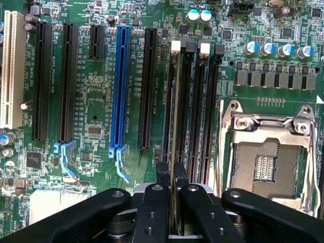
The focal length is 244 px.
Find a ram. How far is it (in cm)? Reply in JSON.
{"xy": [174, 124], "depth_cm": 18.3}
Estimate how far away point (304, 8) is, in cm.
18.3
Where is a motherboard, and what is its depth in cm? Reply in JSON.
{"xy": [96, 104], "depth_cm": 18.9}
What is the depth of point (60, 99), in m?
0.183
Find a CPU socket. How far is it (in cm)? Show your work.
Location: (265, 160)
Edges: (217, 153), (315, 160)
Apparent size = sqrt((315 - 217)**2 + (160 - 153)**2) = 98 px
True size ~ 7.6 cm
Depth = focal length * true size / apparent size = 244 * 7.6 / 98 = 18.9 cm
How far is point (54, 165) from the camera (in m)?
0.192
